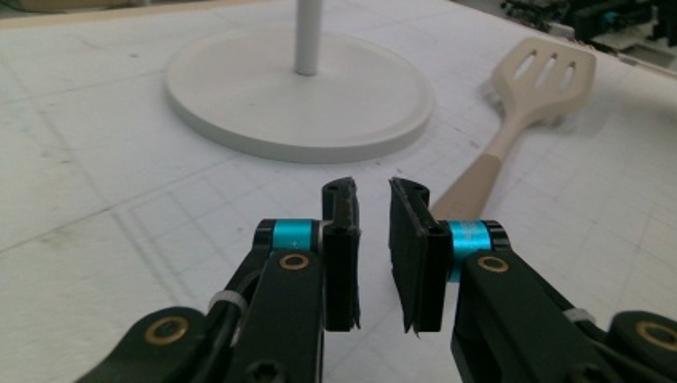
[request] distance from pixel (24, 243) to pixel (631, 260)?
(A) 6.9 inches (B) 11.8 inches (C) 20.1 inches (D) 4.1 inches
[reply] B
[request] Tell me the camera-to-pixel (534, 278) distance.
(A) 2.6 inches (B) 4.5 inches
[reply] A
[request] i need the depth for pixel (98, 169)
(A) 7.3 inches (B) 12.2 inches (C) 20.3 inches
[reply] A
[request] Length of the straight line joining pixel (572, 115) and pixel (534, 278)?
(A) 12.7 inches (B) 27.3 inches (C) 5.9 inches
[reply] A
